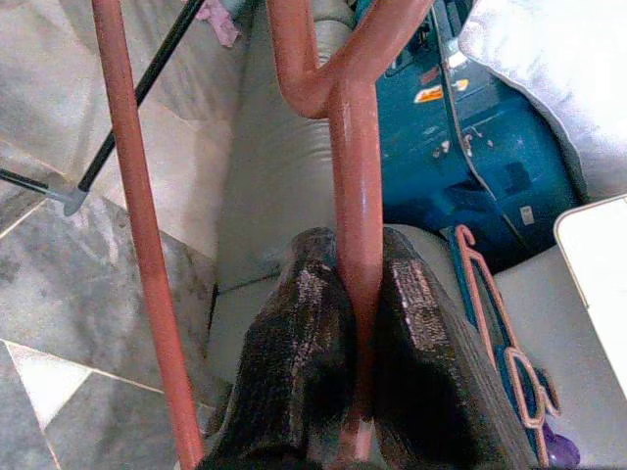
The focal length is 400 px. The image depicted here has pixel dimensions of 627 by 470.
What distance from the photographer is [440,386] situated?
56 mm

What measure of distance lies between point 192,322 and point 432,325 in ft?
2.91

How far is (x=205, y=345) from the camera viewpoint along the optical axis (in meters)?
0.88

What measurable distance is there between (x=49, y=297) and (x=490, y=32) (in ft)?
2.62

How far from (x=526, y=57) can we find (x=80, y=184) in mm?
743

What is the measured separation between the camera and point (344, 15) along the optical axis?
2.953 ft

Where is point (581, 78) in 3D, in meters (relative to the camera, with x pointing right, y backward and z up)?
(0.337, -0.499, 0.194)

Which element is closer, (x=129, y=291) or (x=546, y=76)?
(x=546, y=76)

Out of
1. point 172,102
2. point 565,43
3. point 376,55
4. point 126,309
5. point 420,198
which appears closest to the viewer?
point 376,55

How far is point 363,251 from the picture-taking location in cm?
6.9

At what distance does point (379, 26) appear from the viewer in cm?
6.3

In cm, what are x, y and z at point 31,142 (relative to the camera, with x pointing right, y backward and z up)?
(-54.1, -74.3, 16.9)

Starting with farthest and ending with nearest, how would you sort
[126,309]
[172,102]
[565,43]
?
[172,102], [126,309], [565,43]

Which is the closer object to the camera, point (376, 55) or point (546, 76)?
point (376, 55)

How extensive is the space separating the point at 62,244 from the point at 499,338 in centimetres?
76.1

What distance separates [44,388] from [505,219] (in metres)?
0.82

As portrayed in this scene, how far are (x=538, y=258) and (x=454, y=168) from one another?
0.704 feet

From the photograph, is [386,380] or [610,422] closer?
[386,380]

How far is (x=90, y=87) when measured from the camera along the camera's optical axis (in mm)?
865

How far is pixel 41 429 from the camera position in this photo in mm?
627

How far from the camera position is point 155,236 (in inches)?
6.67

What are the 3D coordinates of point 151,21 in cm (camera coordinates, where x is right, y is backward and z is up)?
(-43.1, -102.3, 55.0)

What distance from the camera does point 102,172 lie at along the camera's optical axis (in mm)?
831
